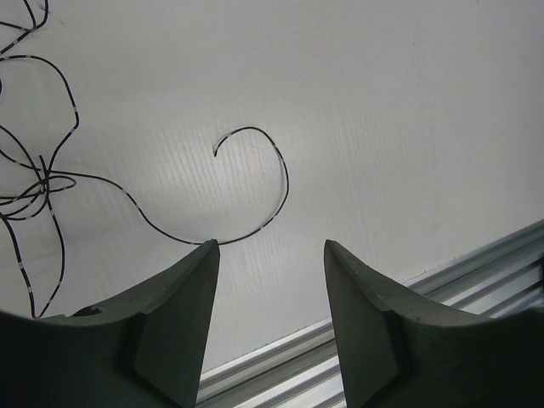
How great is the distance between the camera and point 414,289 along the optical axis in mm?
341

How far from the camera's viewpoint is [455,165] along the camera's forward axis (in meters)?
0.339

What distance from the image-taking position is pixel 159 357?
2.88 inches

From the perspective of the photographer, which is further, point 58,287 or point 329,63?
point 329,63

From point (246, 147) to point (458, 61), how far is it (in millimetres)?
243

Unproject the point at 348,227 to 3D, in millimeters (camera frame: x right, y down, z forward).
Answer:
(75, 13, 300)

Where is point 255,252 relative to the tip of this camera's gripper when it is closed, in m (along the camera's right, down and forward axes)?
(-0.008, 0.015, 0.121)

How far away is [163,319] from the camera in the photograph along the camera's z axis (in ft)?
0.249

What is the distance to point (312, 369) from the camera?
0.994 feet

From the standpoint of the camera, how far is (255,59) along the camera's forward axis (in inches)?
9.83

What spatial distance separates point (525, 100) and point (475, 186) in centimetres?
12.1

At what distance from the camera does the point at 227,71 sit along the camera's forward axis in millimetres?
243

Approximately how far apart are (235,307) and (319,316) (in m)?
0.083

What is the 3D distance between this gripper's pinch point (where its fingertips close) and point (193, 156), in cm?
12.2

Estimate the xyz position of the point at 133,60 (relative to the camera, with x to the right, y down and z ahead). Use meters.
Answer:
(-0.090, -0.103, 0.220)

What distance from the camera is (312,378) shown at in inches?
11.99

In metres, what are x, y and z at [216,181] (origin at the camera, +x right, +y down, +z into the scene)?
(-0.039, -0.024, 0.251)

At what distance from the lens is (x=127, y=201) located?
23.0 centimetres

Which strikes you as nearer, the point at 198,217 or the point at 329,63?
the point at 198,217

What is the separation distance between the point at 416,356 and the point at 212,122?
0.729 feet

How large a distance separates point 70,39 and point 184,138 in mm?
91

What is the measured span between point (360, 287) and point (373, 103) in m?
0.248

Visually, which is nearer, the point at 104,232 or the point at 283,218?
the point at 104,232

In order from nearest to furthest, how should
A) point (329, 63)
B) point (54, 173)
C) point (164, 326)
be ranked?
point (164, 326), point (54, 173), point (329, 63)

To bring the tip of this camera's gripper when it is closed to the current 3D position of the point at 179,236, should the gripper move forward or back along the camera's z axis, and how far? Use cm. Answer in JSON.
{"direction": "forward", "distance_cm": 9.7}

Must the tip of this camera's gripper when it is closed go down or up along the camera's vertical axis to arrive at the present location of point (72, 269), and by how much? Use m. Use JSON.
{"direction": "down", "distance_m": 0.021}

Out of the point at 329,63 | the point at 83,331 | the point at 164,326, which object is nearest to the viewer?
the point at 83,331
